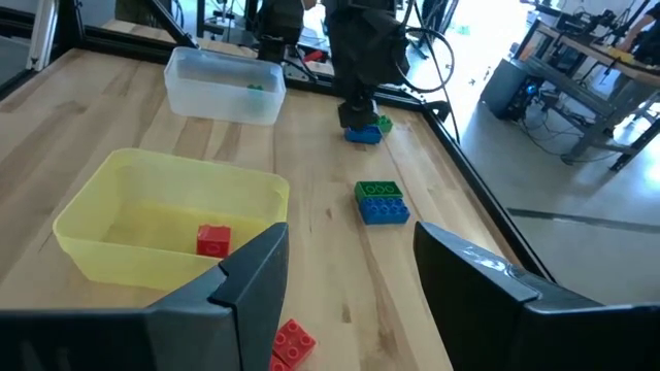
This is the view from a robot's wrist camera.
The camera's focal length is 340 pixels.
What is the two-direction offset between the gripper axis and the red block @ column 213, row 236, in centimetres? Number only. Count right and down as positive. -12, +11
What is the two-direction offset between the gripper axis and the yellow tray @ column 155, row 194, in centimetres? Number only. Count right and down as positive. -21, +9
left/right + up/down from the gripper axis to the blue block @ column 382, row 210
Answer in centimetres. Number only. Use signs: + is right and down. +6, +14
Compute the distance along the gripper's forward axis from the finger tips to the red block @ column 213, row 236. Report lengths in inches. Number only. 8
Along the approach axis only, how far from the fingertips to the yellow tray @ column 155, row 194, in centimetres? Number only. 26
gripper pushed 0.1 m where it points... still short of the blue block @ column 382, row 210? yes
